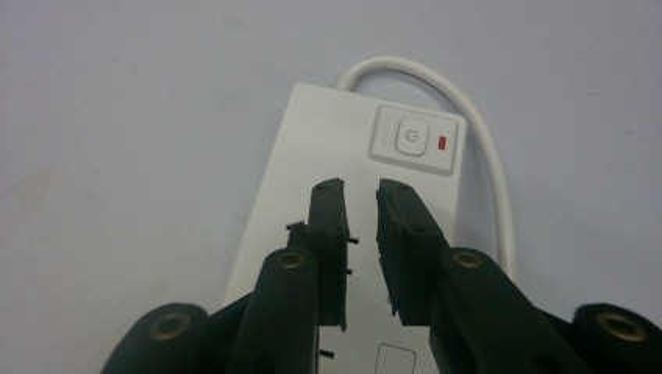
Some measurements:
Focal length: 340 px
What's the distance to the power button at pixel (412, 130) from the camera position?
Approximately 15.1 cm.
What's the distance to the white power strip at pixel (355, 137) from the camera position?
Approximately 15.3 cm.
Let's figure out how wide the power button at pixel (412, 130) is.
roughly 1.3 cm
